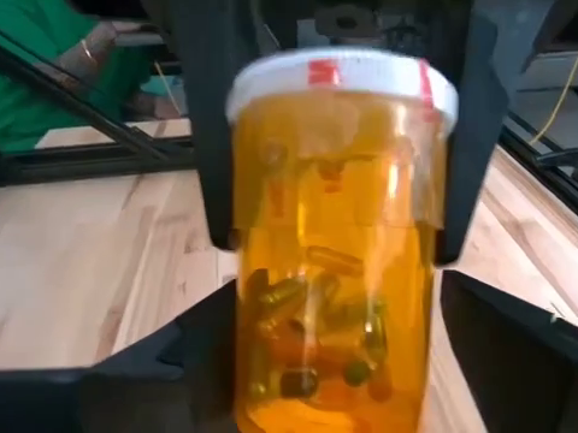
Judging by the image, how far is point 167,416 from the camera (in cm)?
5.4

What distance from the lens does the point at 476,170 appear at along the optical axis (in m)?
0.08

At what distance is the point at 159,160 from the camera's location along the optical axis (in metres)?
0.57

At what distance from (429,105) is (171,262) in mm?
385

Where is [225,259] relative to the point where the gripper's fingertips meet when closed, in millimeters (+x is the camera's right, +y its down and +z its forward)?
(-85, 26, 309)

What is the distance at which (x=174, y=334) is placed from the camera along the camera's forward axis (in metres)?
0.07

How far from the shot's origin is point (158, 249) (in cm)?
43.8

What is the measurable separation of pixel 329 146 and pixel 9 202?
594 millimetres

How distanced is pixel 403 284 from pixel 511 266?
367 millimetres

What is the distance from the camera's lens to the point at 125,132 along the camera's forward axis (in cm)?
54.1

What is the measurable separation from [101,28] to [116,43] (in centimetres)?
5.9

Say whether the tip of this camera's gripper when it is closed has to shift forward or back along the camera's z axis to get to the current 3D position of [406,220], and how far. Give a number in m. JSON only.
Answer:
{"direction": "back", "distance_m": 0.037}

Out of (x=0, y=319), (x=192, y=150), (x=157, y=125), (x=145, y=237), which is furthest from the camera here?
(x=157, y=125)

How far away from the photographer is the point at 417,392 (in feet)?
0.23

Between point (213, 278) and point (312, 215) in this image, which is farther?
point (213, 278)

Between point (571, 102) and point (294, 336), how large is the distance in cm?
358.8

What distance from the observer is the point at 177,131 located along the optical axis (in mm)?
663

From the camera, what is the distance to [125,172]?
57.0 cm

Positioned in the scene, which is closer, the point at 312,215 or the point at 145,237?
the point at 312,215

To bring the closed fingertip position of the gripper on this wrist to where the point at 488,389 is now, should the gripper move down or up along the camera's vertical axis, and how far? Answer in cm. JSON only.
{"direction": "down", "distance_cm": 1.7}

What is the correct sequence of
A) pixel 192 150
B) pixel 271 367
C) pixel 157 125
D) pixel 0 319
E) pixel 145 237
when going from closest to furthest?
pixel 271 367 → pixel 0 319 → pixel 145 237 → pixel 192 150 → pixel 157 125

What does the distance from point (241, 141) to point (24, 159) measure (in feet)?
2.06

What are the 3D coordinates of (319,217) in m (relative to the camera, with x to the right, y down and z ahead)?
(0.006, 0.000, 0.071)

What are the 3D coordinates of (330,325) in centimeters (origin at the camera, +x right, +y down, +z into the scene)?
(0.7, 1.9, 6.8)

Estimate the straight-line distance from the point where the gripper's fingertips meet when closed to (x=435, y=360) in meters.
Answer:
0.24

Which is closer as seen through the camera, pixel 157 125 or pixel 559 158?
pixel 559 158

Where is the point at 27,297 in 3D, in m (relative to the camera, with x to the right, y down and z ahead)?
(-0.251, 0.078, 0.395)
